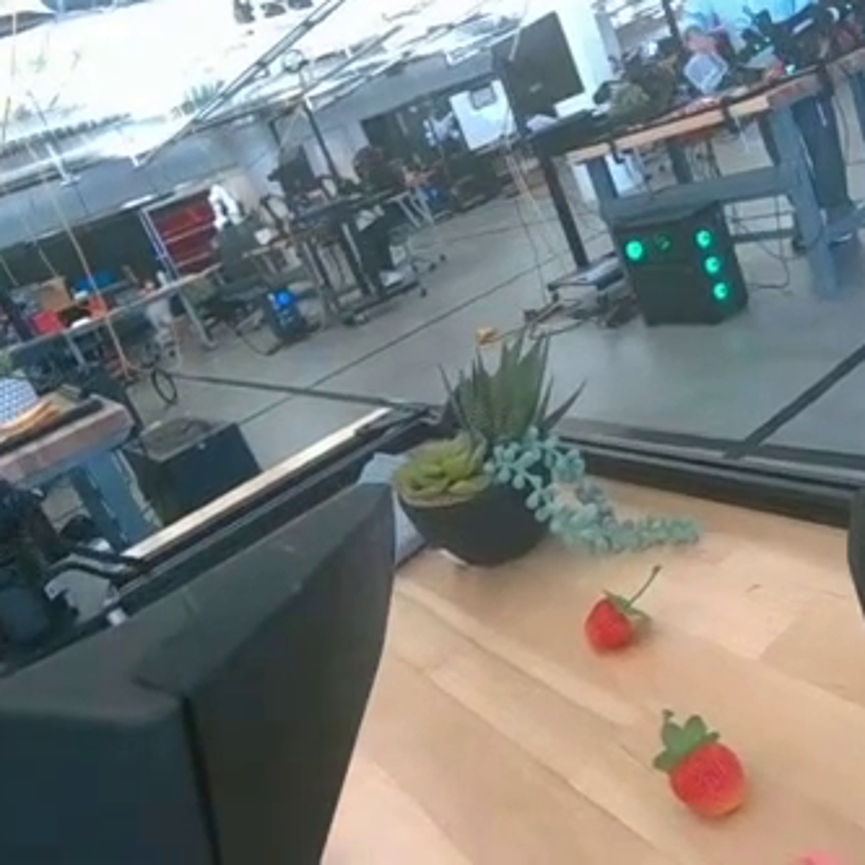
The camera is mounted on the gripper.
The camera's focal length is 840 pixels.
Question: Seen from the camera, does reaching the red strawberry at (702,764) from its right put the hand between the green succulent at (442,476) and the red strawberry at (702,764)?
Answer: no

Question: If you swept your eyes up from the bottom edge of the picture, which of the red strawberry at (702,764) or the green succulent would you come to first?
Answer: the red strawberry

Question: Which fits the blank to make this true, farther from or closer to: 'the red strawberry at (702,764) is ___ the camera than the green succulent'?
Answer: closer to

Question: To bring the green succulent within the gripper's grasp, should the gripper travel toward the camera image's left side?
Answer: yes

Question: If the rule is 'grab the green succulent unless it is closer to the camera than the red strawberry at (702,764)', should the green succulent be grabbed?
Answer: yes

Question: To centre the red strawberry at (702,764) in the next shot, should the wrist yaw left or right?
Answer: right

